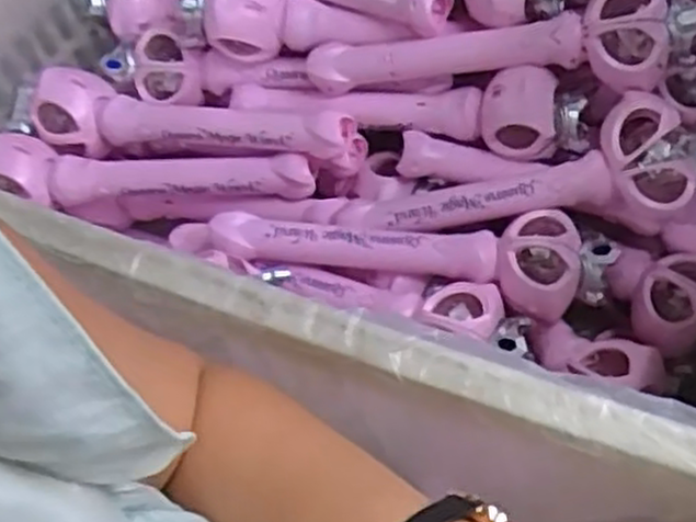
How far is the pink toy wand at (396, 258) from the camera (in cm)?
76.5
